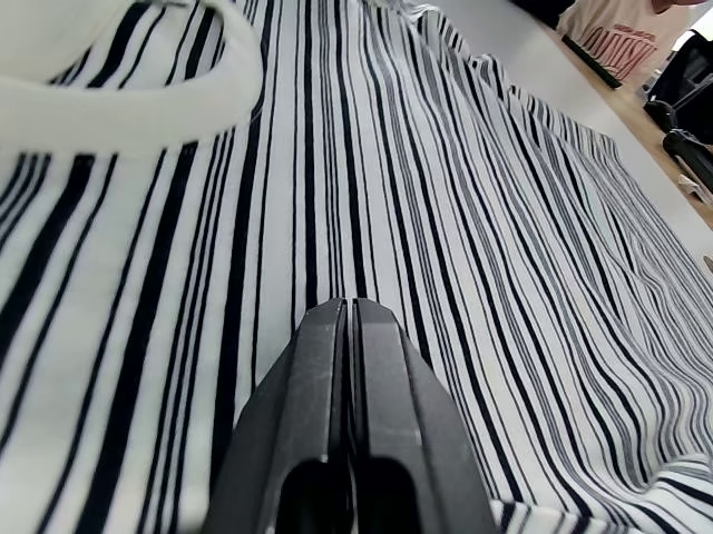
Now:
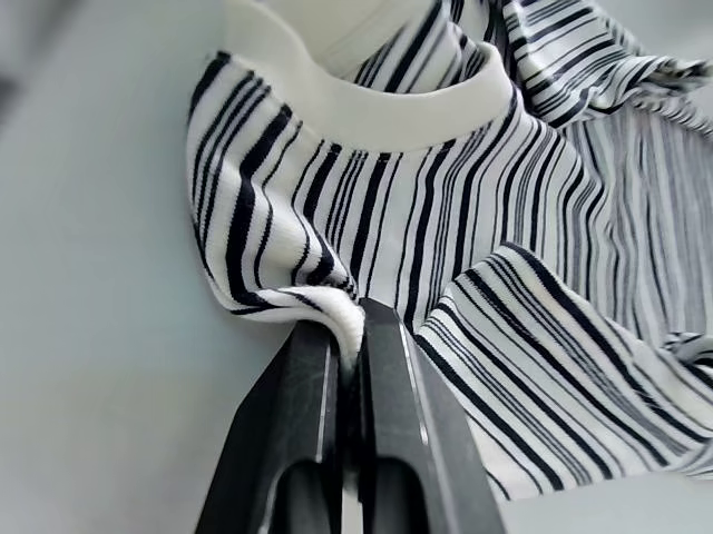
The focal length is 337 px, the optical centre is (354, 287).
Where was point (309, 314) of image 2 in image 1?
moved
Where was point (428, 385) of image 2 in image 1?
on the gripper
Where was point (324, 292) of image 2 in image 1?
moved
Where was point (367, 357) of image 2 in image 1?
on the gripper
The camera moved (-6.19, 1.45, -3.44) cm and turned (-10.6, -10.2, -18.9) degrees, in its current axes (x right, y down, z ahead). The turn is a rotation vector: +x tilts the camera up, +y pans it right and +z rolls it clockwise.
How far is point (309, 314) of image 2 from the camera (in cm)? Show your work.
Same point in image 1: it moved, so can't triangulate
Depth by eye ≈ 7.2 cm
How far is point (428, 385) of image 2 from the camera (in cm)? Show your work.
Same point in image 1: it moves with the camera, so can't triangulate
Depth by eye ≈ 6.2 cm
